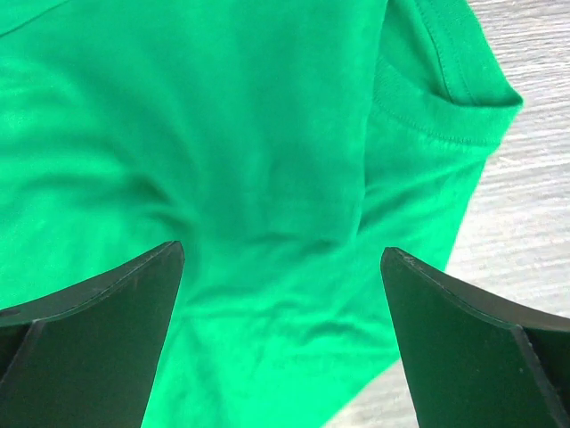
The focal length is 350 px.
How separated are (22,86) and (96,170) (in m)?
0.051

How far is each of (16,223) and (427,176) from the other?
22.6cm

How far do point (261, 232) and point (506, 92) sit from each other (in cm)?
15.4

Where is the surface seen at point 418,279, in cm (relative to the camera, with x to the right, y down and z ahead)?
(4.1, 2.1, 10.9)

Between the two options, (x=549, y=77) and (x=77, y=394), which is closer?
(x=77, y=394)

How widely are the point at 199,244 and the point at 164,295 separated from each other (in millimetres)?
68

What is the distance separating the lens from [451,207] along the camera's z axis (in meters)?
0.204

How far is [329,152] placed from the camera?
189 millimetres

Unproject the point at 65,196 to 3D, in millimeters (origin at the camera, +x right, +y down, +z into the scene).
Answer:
(-117, -9, 183)

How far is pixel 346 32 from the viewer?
0.570 ft

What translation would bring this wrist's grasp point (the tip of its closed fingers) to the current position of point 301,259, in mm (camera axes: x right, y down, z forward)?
(12, 9, 55)

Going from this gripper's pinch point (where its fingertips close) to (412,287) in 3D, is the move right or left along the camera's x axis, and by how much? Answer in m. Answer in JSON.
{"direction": "right", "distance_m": 0.045}

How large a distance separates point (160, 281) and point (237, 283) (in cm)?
8.3

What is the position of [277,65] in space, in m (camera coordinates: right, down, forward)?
(-0.005, -0.074, 0.175)

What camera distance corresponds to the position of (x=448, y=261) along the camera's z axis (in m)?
0.215

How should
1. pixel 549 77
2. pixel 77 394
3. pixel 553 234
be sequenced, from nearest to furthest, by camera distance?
1. pixel 77 394
2. pixel 549 77
3. pixel 553 234

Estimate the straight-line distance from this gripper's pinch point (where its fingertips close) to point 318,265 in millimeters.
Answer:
63

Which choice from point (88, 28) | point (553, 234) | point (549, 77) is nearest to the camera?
point (88, 28)

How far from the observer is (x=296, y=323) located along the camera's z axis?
0.710ft

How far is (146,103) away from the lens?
174 millimetres

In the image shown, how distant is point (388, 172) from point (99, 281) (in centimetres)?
15.0

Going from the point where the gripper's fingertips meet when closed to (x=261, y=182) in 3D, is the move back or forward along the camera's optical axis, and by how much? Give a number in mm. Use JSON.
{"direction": "forward", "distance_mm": 41}

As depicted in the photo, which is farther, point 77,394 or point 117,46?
point 117,46

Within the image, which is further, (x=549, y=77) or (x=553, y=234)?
(x=553, y=234)

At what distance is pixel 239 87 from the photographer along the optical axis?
176mm

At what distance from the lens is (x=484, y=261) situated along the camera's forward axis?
21.8 centimetres

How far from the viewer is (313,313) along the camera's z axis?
0.215 meters
